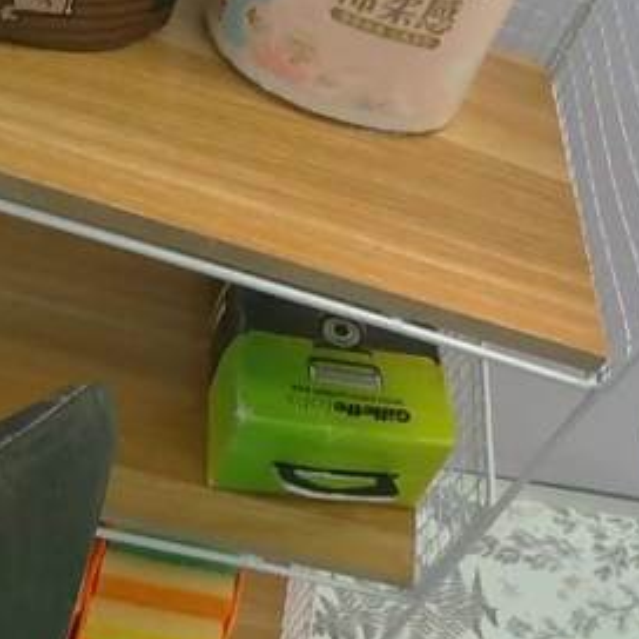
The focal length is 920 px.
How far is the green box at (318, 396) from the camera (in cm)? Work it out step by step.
Actual size ≈ 10.5 cm
Edges: (212, 385), (452, 410)
Size in pixels = √((452 − 212)² + (410 − 385)²) = 241 px
Depth = focal length × actual size ÷ size in pixels = 920 × 10.5 ÷ 241 = 40.1 cm
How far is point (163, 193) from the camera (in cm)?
27.2
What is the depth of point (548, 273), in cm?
31.4
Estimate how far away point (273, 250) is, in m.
0.27
